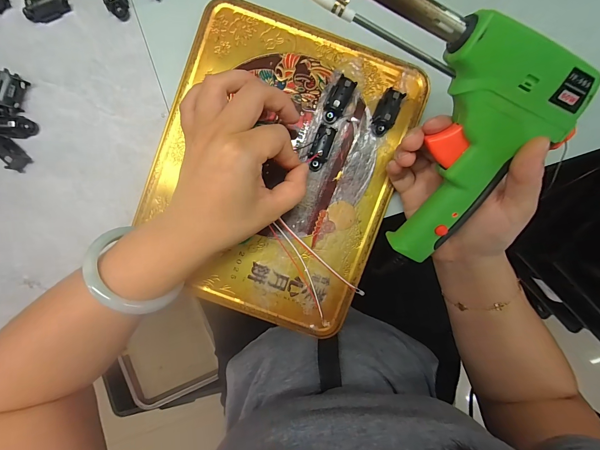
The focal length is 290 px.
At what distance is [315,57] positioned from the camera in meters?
0.233

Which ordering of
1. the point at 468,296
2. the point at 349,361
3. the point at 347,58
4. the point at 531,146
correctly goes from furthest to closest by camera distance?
the point at 349,361
the point at 468,296
the point at 347,58
the point at 531,146

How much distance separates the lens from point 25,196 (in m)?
0.247

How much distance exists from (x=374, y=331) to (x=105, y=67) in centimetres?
40.4

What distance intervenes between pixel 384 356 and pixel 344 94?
0.986ft

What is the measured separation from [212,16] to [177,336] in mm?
806

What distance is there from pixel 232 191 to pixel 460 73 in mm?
148

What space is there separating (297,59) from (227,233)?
5.98 inches

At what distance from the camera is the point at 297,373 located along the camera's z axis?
1.165ft

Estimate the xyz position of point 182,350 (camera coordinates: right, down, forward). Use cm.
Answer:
(-33.0, 35.1, 82.0)

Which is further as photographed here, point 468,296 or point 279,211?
point 468,296

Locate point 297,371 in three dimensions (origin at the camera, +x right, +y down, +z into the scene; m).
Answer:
(-0.003, 0.174, 0.357)

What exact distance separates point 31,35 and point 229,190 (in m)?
0.243

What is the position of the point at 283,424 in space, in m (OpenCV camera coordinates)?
(-0.014, 0.160, 0.241)

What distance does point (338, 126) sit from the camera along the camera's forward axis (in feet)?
0.781

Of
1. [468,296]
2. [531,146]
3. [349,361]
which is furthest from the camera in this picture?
[349,361]

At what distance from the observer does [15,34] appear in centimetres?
23.4

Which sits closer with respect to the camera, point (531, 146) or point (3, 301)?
point (531, 146)

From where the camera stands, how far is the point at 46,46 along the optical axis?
23.6 centimetres

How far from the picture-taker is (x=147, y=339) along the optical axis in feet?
2.611

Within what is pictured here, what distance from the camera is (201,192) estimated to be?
17.5cm

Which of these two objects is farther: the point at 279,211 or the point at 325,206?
the point at 325,206

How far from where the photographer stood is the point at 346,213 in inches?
9.62
